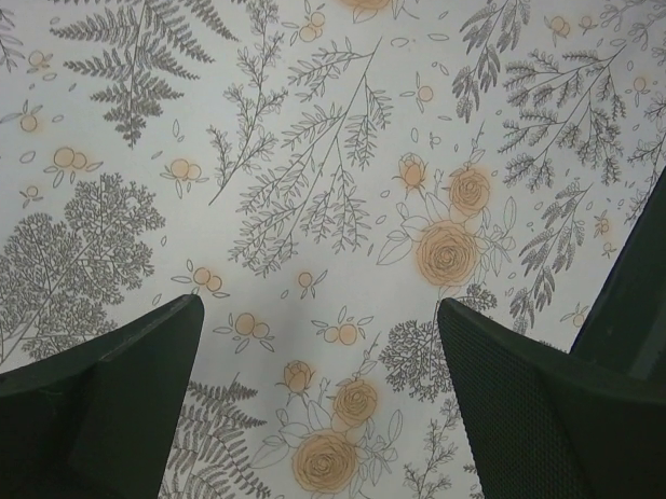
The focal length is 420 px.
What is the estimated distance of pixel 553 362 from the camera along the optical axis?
88mm

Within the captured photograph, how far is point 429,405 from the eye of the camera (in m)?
0.265

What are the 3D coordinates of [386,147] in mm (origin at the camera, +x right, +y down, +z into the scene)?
(32, -61, 252)

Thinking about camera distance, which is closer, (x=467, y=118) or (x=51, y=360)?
(x=51, y=360)

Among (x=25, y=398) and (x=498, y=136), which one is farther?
(x=498, y=136)

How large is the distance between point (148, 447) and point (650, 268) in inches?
12.74

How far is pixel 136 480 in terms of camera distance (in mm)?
98

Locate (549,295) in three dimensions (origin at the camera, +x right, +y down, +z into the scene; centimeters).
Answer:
(14.1, 3.0, 27.7)

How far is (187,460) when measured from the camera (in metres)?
0.239

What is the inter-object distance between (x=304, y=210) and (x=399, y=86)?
0.093 m

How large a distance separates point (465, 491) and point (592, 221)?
19.5 centimetres

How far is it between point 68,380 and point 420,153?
0.734 ft

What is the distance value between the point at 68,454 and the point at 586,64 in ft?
1.081

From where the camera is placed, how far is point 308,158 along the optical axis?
244 mm

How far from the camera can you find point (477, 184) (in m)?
0.264

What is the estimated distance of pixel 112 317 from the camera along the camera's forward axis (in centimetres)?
22.8

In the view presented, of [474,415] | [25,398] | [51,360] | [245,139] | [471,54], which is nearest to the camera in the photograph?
[25,398]

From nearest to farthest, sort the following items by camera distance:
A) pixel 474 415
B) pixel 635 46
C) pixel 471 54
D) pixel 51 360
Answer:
pixel 51 360, pixel 474 415, pixel 471 54, pixel 635 46

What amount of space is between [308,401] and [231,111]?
17.3cm

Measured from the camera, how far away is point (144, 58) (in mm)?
225

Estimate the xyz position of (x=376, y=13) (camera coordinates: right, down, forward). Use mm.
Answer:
(25, -138, 247)

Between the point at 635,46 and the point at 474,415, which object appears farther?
the point at 635,46

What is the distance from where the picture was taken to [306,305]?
9.75 inches
